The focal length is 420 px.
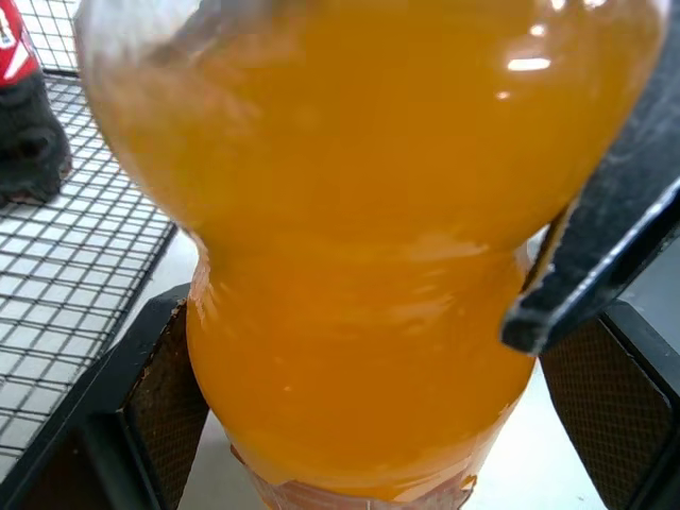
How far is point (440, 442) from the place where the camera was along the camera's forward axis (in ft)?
0.200

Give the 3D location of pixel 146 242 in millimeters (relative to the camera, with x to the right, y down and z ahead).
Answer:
(-104, -8, 225)

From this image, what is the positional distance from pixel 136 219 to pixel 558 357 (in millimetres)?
226

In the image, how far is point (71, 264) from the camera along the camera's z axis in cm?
21.0

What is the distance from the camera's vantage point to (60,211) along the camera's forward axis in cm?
23.6

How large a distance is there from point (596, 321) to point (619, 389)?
0.037ft

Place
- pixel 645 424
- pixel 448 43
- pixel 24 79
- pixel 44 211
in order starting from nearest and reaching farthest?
pixel 448 43 → pixel 645 424 → pixel 24 79 → pixel 44 211

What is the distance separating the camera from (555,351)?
8.1 cm

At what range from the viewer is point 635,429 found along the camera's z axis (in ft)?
0.199

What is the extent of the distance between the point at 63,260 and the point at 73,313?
3.8 cm

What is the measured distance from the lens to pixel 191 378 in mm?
71

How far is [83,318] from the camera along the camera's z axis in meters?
0.188

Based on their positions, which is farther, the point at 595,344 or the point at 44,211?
the point at 44,211

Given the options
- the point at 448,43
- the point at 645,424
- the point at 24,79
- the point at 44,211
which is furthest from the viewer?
the point at 44,211

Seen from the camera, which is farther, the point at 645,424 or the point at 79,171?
the point at 79,171

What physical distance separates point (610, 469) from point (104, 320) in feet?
0.631

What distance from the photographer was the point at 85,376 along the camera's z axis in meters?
0.061

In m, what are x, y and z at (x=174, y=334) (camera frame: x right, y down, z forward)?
(-0.027, 0.013, 0.069)

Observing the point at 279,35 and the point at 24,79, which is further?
the point at 24,79

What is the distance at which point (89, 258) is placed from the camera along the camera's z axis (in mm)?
213

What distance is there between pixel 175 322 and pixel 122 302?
14.7 centimetres

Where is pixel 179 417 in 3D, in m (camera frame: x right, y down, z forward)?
(-0.026, 0.026, 0.068)

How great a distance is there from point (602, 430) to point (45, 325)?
0.207 meters
